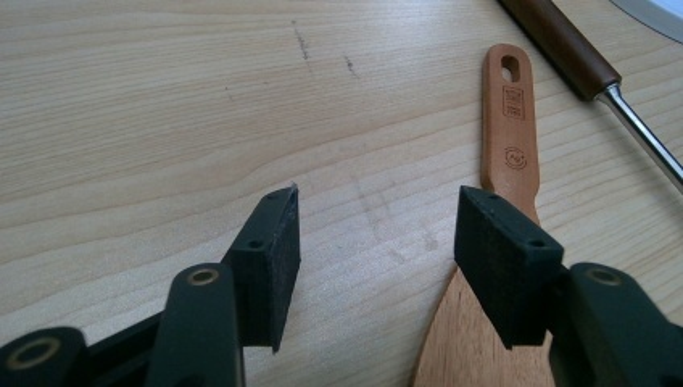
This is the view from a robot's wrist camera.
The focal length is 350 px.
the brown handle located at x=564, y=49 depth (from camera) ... 19.0 centimetres
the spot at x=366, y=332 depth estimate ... 12.9 centimetres
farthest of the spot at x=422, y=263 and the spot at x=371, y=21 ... The spot at x=371, y=21
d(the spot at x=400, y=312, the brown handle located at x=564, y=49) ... 16.9 centimetres
